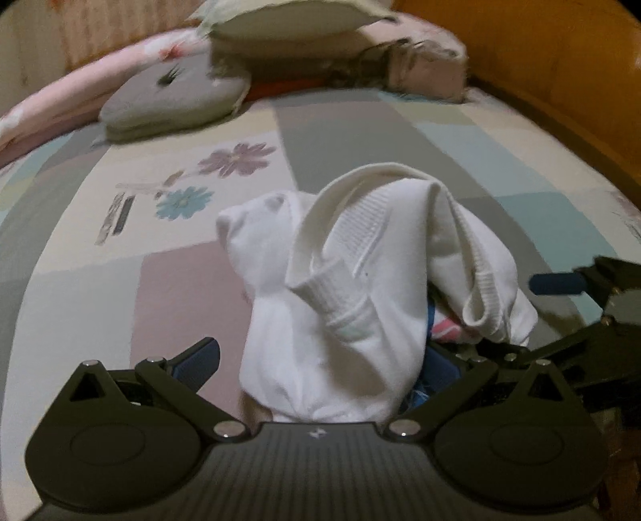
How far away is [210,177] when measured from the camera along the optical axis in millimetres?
359

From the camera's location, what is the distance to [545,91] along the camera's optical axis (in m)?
0.546

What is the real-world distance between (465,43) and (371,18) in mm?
586

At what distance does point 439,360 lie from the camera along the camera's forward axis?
0.351 ft

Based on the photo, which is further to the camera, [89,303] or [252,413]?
[89,303]

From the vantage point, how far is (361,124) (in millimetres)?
464

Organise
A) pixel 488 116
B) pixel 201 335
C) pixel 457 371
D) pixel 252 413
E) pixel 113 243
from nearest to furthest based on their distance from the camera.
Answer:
1. pixel 457 371
2. pixel 252 413
3. pixel 201 335
4. pixel 113 243
5. pixel 488 116

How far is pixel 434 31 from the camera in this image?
2.227ft

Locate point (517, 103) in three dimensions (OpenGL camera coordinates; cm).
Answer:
(60.5, 50.6, -65.2)

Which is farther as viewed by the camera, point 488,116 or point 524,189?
point 488,116

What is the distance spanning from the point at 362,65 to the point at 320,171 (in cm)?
53.9

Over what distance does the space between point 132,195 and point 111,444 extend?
0.384m

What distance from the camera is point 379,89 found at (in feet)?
2.063

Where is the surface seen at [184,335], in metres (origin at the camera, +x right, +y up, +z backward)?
(-0.102, -0.050, -0.208)

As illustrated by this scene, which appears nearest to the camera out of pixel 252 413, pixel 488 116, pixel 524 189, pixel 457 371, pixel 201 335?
pixel 457 371

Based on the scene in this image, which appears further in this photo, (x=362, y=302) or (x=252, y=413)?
(x=252, y=413)

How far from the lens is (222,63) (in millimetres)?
525

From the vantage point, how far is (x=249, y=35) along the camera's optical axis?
1.623ft

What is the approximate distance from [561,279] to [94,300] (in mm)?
408

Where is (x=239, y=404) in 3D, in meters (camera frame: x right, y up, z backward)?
(-0.051, -0.087, -0.176)

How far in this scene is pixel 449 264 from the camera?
11.4cm

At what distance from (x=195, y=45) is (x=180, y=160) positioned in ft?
1.427

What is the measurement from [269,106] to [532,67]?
784 millimetres
